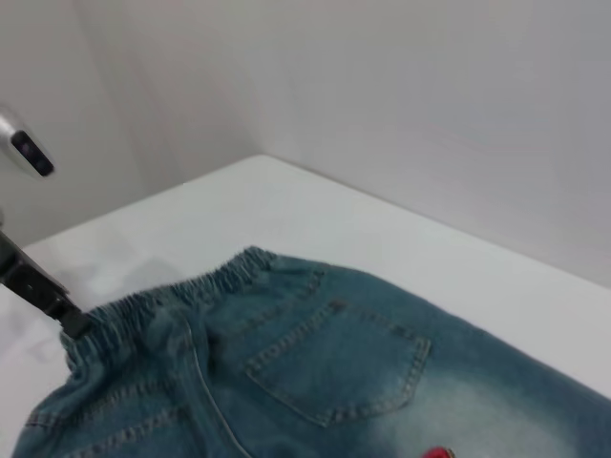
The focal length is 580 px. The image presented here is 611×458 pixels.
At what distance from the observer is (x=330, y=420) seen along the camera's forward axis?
0.411m

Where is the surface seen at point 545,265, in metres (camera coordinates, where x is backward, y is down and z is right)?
(-0.533, 0.032, 0.214)

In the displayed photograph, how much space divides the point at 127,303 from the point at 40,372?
11.5cm

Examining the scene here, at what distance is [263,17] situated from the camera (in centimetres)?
74.7

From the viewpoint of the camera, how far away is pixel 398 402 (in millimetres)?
412

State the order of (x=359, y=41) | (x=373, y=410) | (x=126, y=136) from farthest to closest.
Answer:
(x=126, y=136) → (x=359, y=41) → (x=373, y=410)

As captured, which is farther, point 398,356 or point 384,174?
point 384,174

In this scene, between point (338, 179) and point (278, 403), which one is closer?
point (278, 403)

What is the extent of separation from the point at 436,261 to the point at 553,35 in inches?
9.05

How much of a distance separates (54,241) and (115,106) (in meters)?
0.532

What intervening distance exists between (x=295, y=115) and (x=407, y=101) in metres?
0.235

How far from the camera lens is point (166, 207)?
849mm

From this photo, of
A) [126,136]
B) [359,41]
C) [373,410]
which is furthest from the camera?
[126,136]

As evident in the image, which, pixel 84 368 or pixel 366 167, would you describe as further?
pixel 366 167

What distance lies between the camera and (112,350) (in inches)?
19.49

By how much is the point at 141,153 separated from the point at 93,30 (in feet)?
0.903

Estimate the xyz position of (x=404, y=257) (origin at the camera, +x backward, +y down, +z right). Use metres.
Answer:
(-0.589, 0.027, 0.094)

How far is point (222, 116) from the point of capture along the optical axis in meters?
0.983

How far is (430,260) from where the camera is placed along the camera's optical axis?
574 mm

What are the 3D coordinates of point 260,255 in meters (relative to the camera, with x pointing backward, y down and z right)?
(-0.623, 0.027, -0.056)

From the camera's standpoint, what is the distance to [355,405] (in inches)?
16.48

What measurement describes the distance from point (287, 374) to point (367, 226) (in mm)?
247

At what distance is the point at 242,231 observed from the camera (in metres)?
0.724
